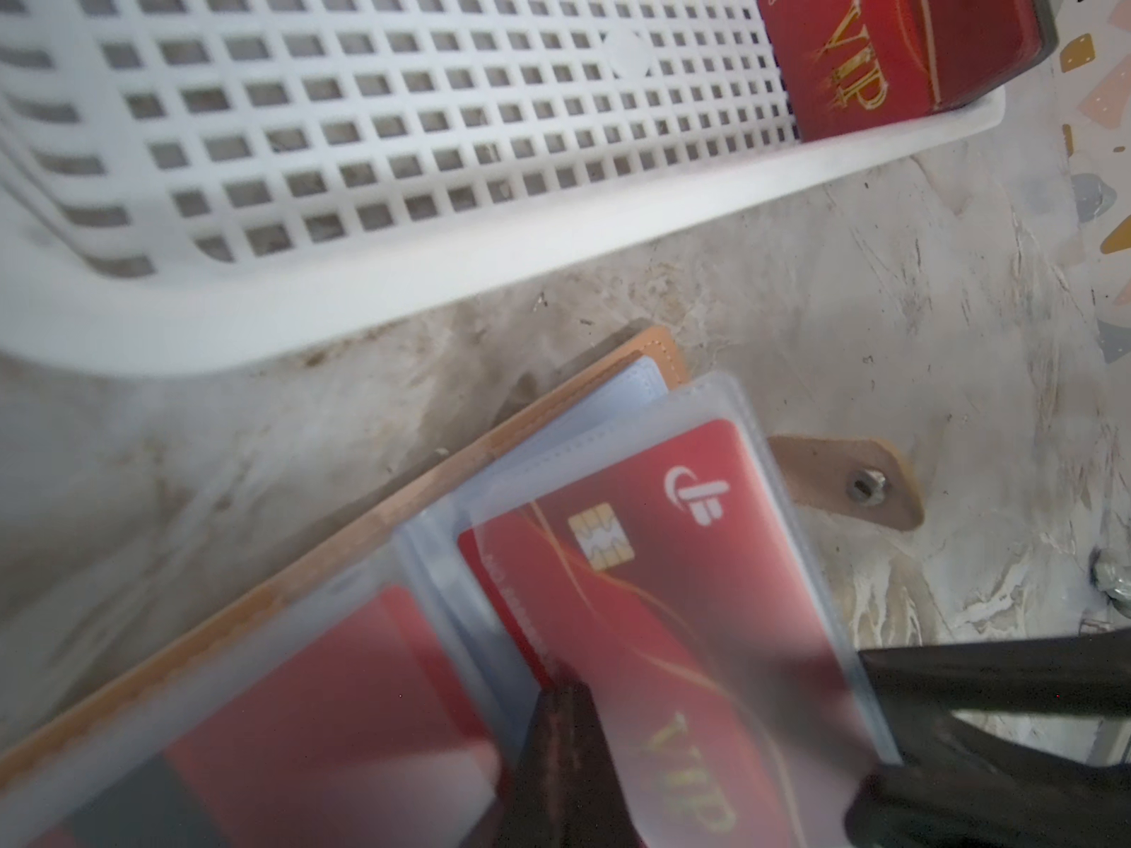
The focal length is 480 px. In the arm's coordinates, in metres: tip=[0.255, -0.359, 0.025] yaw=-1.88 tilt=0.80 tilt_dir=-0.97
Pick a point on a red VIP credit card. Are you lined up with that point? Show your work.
Red VIP credit card: at (663, 603)
Spot straight below the gripper: (538, 693)
Offset right in the image ≈ 0.004 m
Offset up in the image ≈ 0.022 m
Image right, in the arm's axes = (cos(yaw), sin(yaw)) = (cos(-1.88), sin(-1.88)) = (-0.304, -0.953)
Image up, in the arm's axes = (-sin(yaw), cos(yaw)) = (0.953, -0.304)
Move = offset right * image right + offset up * image up = 0.004 * (-0.304, -0.953) + 0.022 * (0.953, -0.304) = (0.020, -0.010) m
Target = tip + move = (0.255, -0.359) + (0.020, -0.010) = (0.275, -0.369) m
Distance to move = sqrt(0.020^2 + (-0.010)^2) = 0.022 m
Lined up (within 0.02 m)? 0.022 >= 0.02, so no
